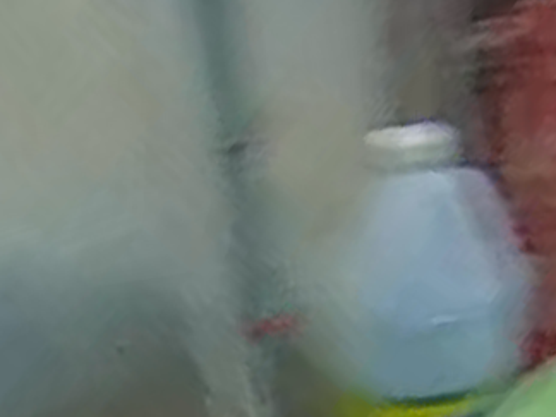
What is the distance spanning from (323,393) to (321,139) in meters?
0.233

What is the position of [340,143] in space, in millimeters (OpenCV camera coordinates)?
(47, -49, 1034)

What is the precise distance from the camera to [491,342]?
1116 millimetres

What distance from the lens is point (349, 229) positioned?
107.0 cm

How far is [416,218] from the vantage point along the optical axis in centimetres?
107.0

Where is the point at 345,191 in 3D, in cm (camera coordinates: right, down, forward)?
(5.2, -1.3, 105.6)

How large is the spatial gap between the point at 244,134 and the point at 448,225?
12.67 inches

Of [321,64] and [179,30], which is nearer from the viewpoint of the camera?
[179,30]

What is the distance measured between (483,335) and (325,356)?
129mm

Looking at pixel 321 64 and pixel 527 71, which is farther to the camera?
pixel 527 71

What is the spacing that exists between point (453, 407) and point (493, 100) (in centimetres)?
36.9

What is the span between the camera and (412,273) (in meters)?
1.097

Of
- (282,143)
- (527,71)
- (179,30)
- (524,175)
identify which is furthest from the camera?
(524,175)

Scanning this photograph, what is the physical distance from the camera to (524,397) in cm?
113.1

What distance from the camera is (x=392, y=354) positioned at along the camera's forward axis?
1128mm

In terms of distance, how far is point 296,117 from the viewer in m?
1.020

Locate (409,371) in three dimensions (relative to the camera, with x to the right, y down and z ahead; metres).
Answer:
(0.108, 0.133, 1.137)

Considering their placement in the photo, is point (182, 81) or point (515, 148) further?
point (515, 148)

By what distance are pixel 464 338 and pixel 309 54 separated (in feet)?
0.855

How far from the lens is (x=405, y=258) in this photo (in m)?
1.090

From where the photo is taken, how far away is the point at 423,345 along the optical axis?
1.121m

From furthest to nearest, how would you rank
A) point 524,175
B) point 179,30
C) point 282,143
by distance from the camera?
point 524,175, point 282,143, point 179,30

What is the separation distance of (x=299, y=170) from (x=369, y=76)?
116mm
